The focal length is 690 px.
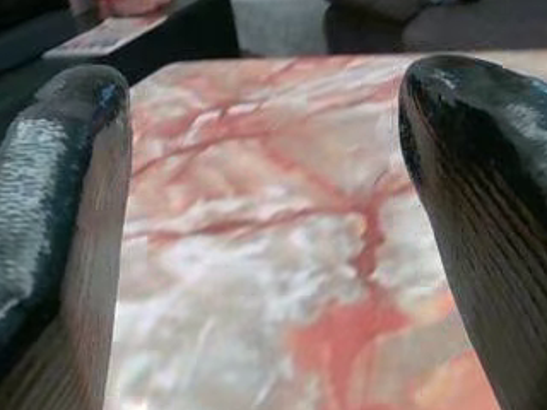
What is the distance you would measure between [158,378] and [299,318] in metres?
0.077

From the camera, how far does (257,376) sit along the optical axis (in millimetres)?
330

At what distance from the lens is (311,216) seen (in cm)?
44.9

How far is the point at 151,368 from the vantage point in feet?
1.129

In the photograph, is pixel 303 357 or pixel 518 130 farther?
pixel 303 357

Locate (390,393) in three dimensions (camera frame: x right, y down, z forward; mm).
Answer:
(49, 80, 311)

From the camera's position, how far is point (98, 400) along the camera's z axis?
0.246 feet

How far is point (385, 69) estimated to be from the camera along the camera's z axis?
26.29 inches

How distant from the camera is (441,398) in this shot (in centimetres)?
30.5

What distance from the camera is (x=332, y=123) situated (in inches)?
22.54

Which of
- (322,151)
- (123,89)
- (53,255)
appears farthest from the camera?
(322,151)

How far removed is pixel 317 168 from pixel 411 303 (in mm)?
168

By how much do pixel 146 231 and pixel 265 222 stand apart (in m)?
0.082

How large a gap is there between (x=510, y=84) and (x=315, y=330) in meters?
0.284

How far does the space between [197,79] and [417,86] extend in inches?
26.47

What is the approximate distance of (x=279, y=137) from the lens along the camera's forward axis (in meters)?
0.566

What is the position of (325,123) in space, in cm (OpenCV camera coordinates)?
(4.1, -6.7, 57.5)

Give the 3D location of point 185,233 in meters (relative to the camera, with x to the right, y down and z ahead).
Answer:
(-0.059, 0.018, 0.454)

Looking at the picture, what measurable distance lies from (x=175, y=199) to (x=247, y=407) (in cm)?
21.7

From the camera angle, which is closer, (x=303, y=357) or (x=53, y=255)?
(x=53, y=255)

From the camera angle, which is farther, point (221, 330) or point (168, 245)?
point (168, 245)

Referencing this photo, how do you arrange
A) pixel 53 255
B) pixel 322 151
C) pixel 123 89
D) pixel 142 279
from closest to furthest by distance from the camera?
1. pixel 53 255
2. pixel 123 89
3. pixel 142 279
4. pixel 322 151

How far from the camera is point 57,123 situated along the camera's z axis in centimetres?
6.8
